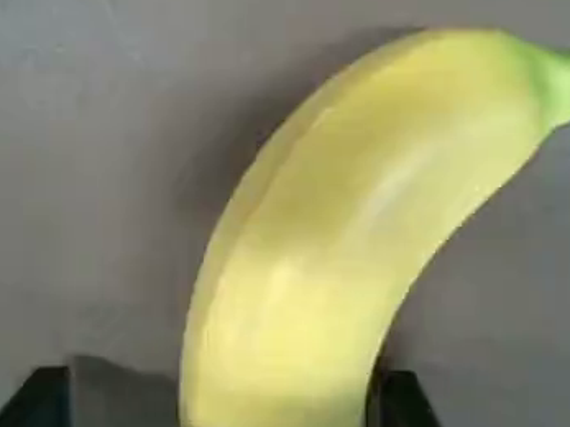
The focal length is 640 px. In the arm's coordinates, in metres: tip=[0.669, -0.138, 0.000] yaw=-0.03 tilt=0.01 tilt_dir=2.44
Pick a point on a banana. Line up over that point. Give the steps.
Banana: pixel (408, 140)
Spot straight below the gripper: (228, 388)
Gap right in the picture ≈ 0.036 m
Gap up in the picture ≈ 0.062 m
Picture right, in the arm's axes = (cos(yaw), sin(yaw)) = (cos(-0.03), sin(-0.03)) = (1.000, -0.030)
Picture up, in the arm's axes = (-sin(yaw), cos(yaw)) = (0.030, 1.000)
Move = gap right * picture right + gap up * picture up = 0.036 * (1.000, -0.030) + 0.062 * (0.030, 1.000) = (0.038, 0.061) m
New position = tip + move = (0.669, -0.138) + (0.038, 0.061) = (0.707, -0.077) m
Distance to move = sqrt(0.038^2 + 0.061^2) = 0.072 m
Lined up before the move (within 0.02 m)? 0.072 >= 0.02, so no
